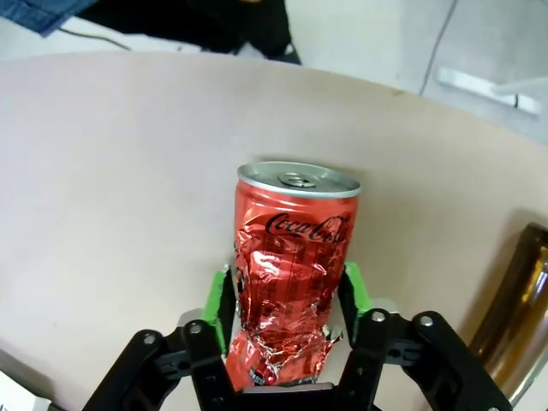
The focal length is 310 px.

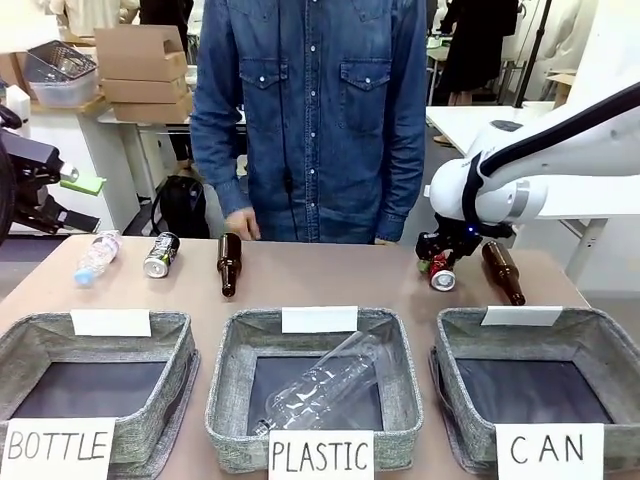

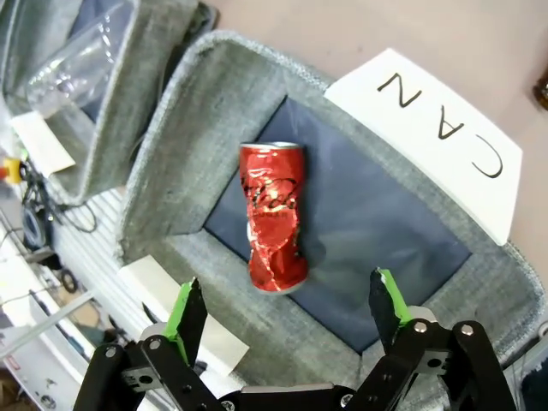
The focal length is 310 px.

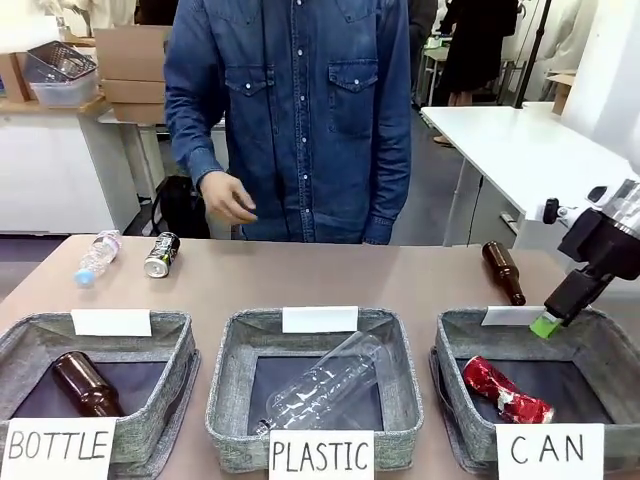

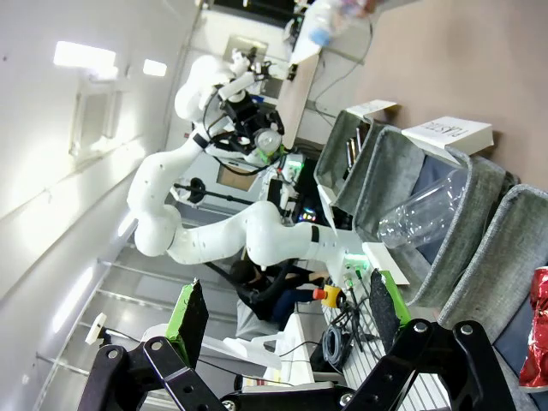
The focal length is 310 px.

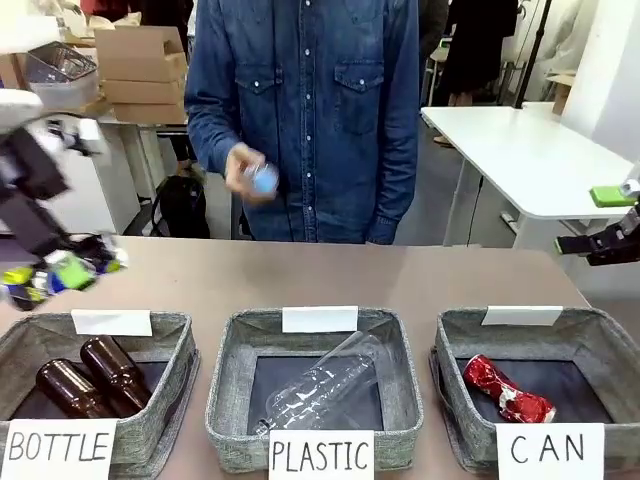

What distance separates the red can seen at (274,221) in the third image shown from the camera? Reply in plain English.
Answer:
247 mm or so.
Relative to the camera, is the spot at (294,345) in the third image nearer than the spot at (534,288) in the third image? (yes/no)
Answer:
no
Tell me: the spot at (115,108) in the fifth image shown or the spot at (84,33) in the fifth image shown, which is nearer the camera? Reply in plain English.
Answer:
That's the spot at (84,33) in the fifth image shown.
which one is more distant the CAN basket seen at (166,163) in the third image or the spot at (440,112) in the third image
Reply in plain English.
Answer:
The CAN basket seen at (166,163) in the third image is deeper.
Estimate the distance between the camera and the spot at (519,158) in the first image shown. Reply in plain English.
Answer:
Close to 134 mm.
